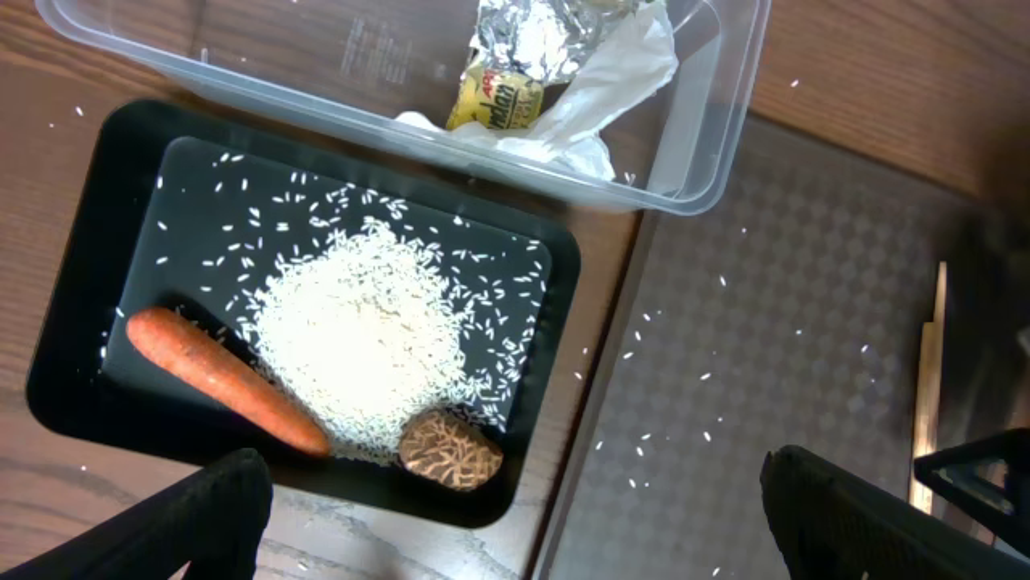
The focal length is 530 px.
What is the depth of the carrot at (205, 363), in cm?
29.9
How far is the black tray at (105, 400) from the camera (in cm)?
29.8
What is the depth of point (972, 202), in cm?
37.9
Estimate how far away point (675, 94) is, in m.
0.334
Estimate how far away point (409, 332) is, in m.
0.335
